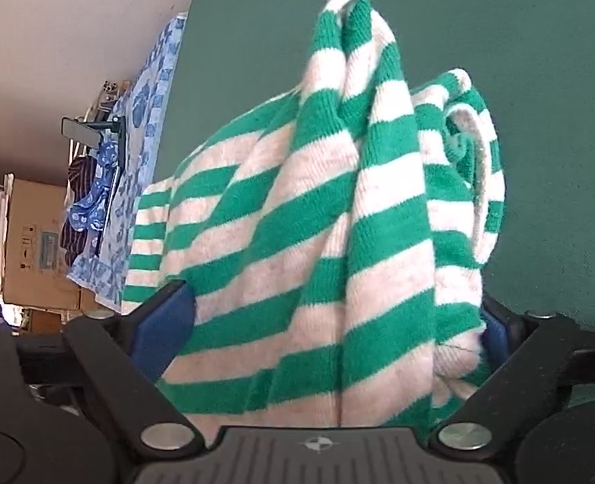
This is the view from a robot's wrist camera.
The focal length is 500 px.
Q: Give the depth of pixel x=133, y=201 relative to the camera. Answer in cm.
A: Estimated at 69.9 centimetres.
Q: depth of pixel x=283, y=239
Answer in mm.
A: 104 millimetres, roughly.
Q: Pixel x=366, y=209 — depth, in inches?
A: 3.8 inches or so.
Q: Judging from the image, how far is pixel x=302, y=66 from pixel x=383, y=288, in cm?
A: Around 23.3 centimetres.
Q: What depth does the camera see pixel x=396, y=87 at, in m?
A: 0.102 metres.
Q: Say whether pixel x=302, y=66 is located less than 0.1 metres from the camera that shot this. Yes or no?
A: No
